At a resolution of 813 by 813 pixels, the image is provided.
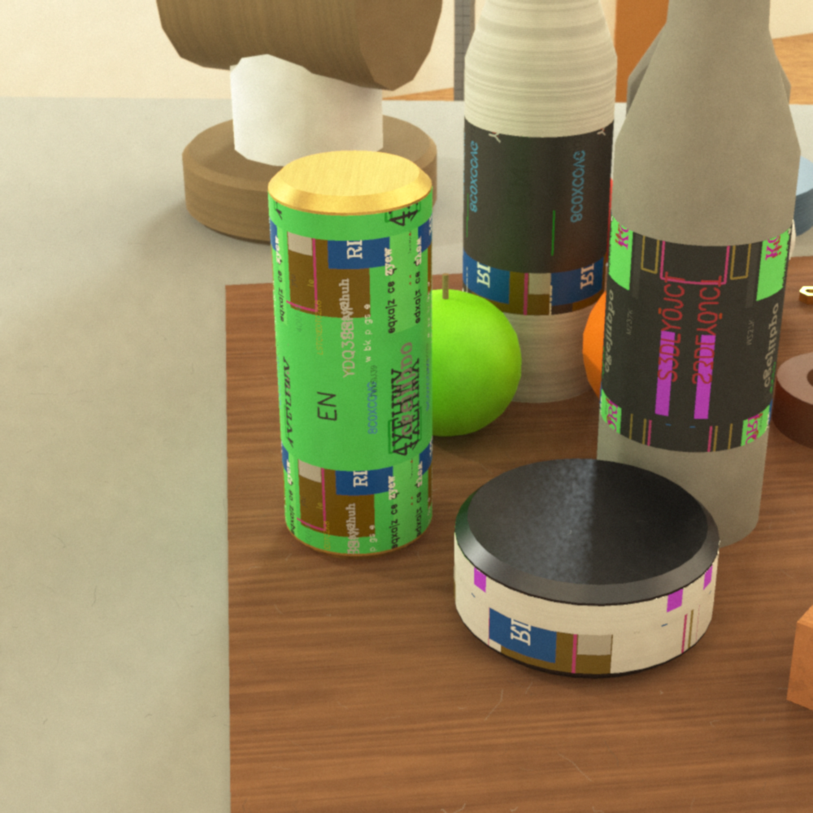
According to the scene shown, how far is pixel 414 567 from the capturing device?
0.527 m

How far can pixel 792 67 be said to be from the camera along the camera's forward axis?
172.04 inches

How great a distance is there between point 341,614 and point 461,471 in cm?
10.3

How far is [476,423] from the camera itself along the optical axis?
594mm

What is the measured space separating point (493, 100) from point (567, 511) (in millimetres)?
179

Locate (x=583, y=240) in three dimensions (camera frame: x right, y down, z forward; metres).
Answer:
(0.071, -0.067, 0.609)

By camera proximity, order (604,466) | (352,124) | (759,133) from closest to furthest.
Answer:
(759,133), (604,466), (352,124)

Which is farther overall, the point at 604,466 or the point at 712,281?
the point at 604,466

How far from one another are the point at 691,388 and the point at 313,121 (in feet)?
1.158

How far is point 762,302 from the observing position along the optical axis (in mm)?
497

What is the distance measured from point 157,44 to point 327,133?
10.236 feet

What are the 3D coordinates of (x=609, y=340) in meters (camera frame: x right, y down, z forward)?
(0.070, -0.023, 0.523)

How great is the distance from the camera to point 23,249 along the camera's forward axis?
0.799 meters

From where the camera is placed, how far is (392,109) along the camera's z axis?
1.020 meters

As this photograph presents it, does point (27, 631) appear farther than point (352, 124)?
No

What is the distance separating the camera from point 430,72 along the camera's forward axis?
4.159 meters

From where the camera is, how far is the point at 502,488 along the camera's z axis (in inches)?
19.94

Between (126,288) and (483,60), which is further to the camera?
(126,288)

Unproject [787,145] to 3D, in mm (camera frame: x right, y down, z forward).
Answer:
(120, -82, 480)

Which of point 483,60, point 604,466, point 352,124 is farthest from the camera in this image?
point 352,124

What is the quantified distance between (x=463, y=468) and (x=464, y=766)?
172mm

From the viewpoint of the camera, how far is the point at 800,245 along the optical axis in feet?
2.606

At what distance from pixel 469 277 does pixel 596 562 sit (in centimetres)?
19.6
